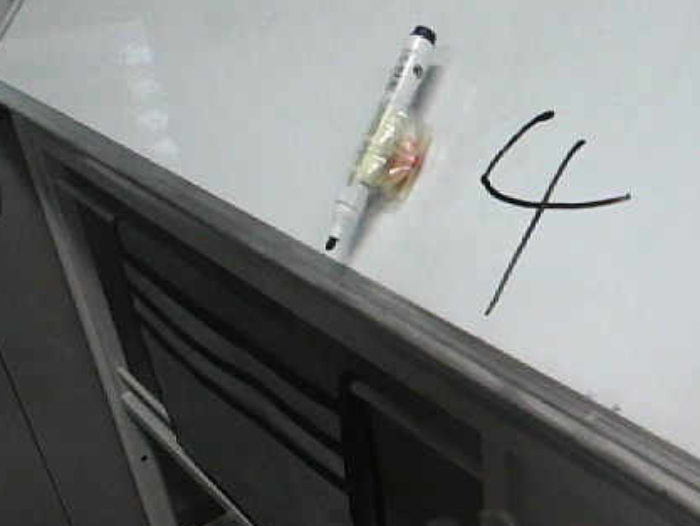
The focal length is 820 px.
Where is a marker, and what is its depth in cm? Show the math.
Pixel: (408, 73)
Endpoints: (335, 246), (429, 28)
Size in the image = √((429 - 335)² + (246 - 28)²) = 237 px
True size ≈ 12.6 cm
Depth = focal length × true size / size in the image = 820 × 12.6 / 237 = 43.6 cm
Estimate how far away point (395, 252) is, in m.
0.433
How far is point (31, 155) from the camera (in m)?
0.952
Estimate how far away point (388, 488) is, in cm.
62.2
